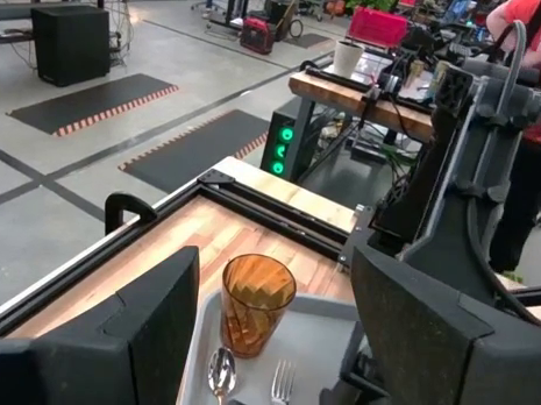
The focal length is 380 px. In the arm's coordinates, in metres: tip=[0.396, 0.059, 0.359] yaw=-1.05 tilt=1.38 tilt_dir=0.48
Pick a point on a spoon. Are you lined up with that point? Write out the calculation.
Spoon: at (219, 370)
Where the gripper would land if it went straight down: below the image
Offset right in the image ≈ 0.023 m
Offset up in the image ≈ 0.208 m
Image right, in the arm's axes = (cos(yaw), sin(yaw)) = (cos(-1.05), sin(-1.05)) = (0.498, -0.867)
Image up, in the arm's axes = (-sin(yaw), cos(yaw)) = (0.867, 0.498)
Move = offset right × image right + offset up × image up = 0.023 × (0.498, -0.867) + 0.208 × (0.867, 0.498) = (0.192, 0.084) m
Goal = tip + move = (0.396, 0.059) + (0.192, 0.084) = (0.588, 0.143) m
Length of the move = √(0.192² + 0.084²) = 0.210 m
Lined up (within 0.02 m)? 0.210 ≥ 0.02, so no
